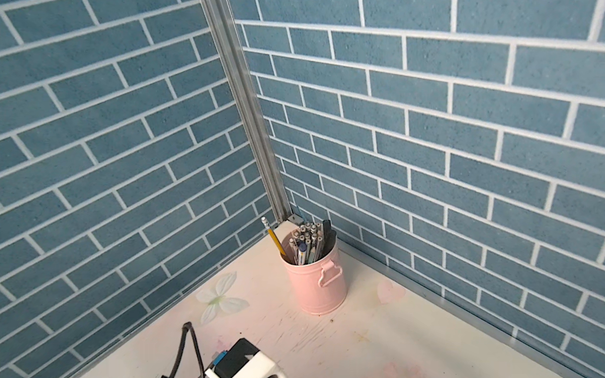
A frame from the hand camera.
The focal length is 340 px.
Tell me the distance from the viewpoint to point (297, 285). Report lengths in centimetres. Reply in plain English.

I'd say 54.6 cm.

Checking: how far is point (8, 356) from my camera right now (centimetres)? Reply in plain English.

It's 59.3 cm away.

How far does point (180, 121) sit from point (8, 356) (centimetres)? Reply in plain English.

roughly 44.0 cm

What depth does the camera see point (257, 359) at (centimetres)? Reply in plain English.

That's 24.5 cm.

